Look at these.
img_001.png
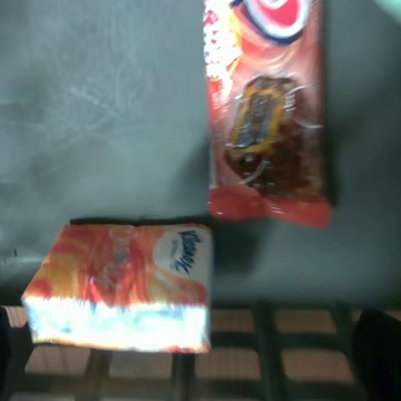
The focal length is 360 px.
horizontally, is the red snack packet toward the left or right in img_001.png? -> Right.
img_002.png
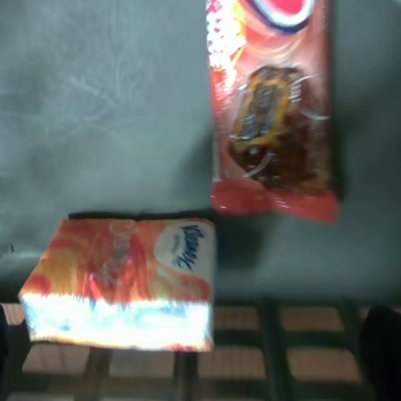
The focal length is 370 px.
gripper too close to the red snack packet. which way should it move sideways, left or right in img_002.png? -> Left.
